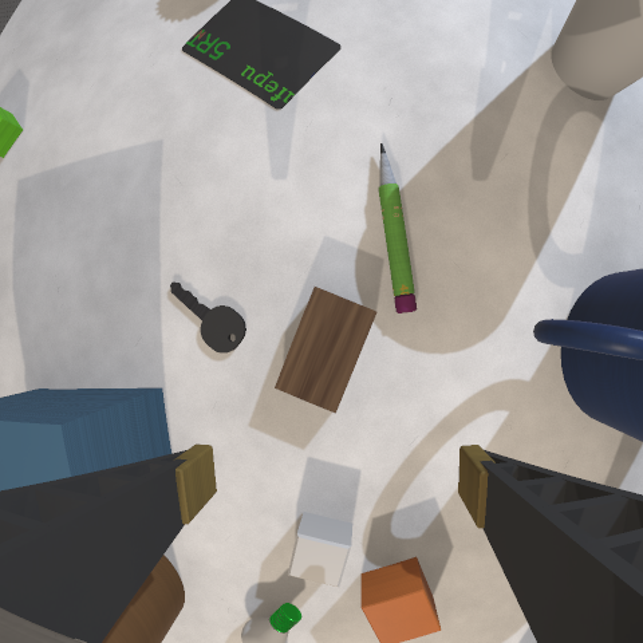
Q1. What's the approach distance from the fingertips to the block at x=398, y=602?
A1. Along the tool axis, the block at x=398, y=602 sits beyond the tool tip by 52 millimetres.

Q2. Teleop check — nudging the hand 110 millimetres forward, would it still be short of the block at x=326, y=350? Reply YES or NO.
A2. NO

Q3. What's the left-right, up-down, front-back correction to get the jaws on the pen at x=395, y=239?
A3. From the current fingertip position, the pen at x=395, y=239 is reached by moving 24 millimetres to the right, 87 millimetres up and 70 millimetres forward.

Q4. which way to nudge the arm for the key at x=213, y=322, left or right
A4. To line up with the key at x=213, y=322, the gripper must shift left.

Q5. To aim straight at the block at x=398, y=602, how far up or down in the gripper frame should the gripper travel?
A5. In the gripper's frame, the block at x=398, y=602 sits relative to its pointing line, up or down, at 91 millimetres down.

